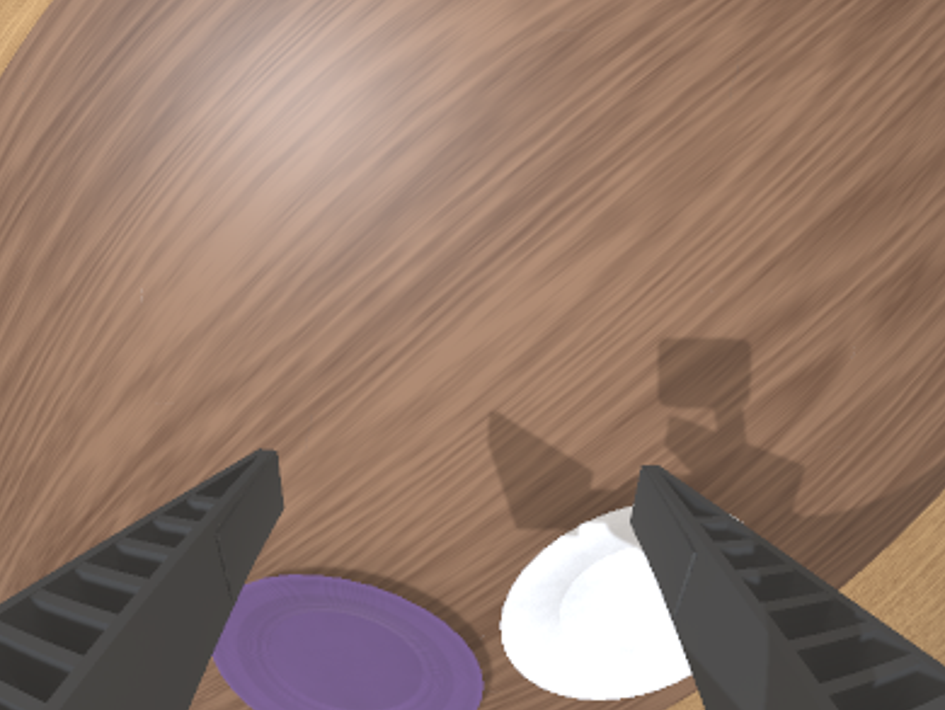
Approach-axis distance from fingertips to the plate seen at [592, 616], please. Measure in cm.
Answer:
13.9 cm.
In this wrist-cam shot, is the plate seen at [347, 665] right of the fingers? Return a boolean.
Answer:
False
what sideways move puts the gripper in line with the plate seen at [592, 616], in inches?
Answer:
Approximately 3.1 in right.
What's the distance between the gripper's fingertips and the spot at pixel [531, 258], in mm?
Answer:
155 mm from the fingertips.
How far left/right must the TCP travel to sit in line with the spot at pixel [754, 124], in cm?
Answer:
Approximately 14.9 cm right.
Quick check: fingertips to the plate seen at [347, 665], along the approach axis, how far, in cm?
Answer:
14.0 cm ahead.
